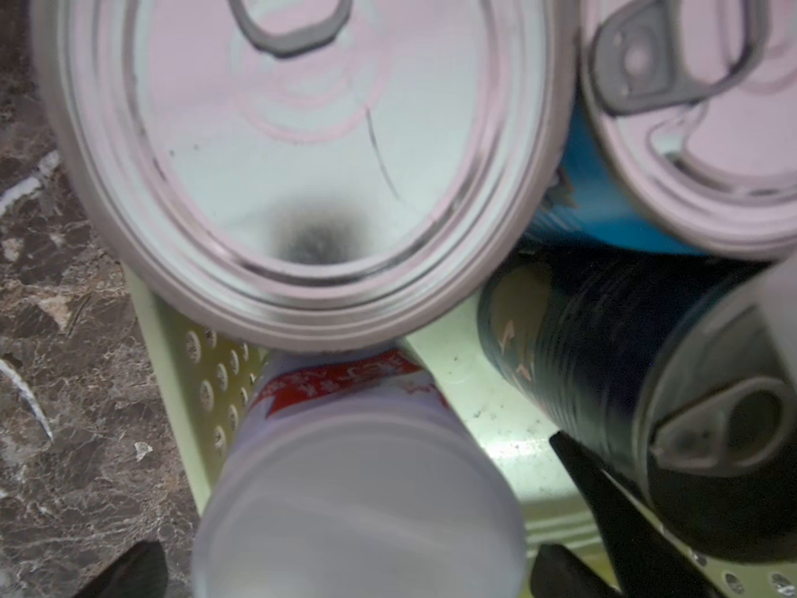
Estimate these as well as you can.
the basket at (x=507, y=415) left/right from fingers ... right by 0.083 meters
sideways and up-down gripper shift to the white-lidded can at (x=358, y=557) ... right by 0.002 meters, then up by 0.024 meters
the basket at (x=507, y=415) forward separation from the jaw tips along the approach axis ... 0.101 meters
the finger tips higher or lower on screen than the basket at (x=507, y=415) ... lower
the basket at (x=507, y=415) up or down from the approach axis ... down
